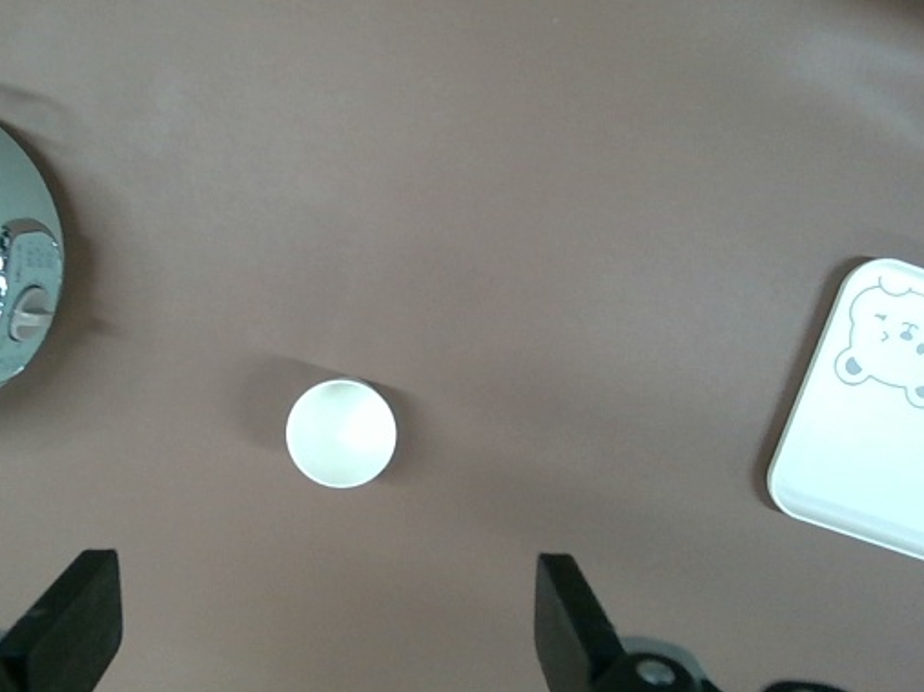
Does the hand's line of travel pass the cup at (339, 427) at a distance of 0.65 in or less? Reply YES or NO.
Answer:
NO.
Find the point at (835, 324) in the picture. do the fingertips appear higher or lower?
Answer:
Lower.
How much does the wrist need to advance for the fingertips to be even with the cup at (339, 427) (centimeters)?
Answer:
Approx. 32.9 cm.
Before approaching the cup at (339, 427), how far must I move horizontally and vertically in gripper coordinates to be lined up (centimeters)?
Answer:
1.3 cm left; 3.8 cm down.
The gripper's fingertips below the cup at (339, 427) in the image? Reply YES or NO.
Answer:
YES.
